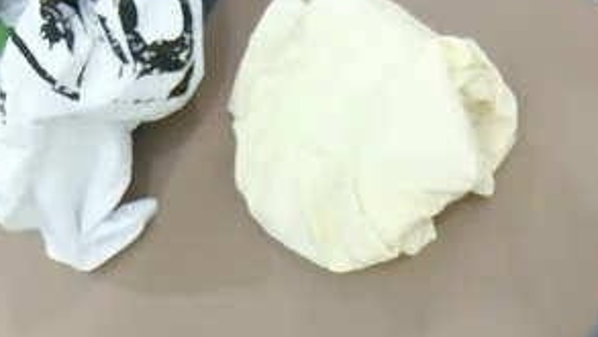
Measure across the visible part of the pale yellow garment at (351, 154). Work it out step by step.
Physical size ≈ 20.5 cm
Endpoints: (302, 253), (418, 21)
Size in pixels = sqrt((418 - 302)^2 + (253 - 21)^2) = 259 px
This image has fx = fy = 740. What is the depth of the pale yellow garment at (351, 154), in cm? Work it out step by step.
Depth = focal length * physical size / size in pixels = 740 * 20.5 / 259 = 58.6 cm
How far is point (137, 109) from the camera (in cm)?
58.9
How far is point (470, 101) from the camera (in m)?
0.534
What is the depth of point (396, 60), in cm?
54.2
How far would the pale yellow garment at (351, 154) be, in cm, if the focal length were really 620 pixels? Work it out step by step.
Depth = focal length * physical size / size in pixels = 620 * 20.5 / 259 = 49.1 cm
